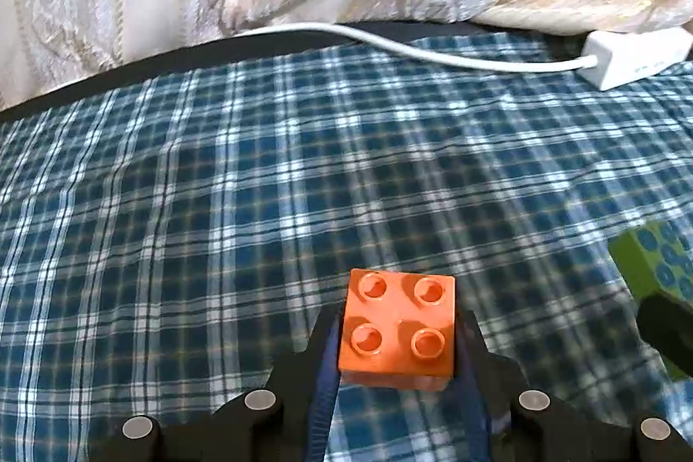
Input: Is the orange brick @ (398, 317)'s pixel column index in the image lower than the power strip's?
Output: yes
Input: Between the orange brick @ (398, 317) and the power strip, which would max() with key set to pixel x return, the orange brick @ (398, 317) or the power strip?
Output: the power strip
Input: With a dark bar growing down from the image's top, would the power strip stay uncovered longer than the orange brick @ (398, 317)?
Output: no
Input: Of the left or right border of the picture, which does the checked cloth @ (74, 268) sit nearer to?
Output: left
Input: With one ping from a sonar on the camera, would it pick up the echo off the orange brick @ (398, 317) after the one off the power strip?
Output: no
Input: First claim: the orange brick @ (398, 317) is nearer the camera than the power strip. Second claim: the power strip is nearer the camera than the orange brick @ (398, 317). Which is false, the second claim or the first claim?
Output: the second claim
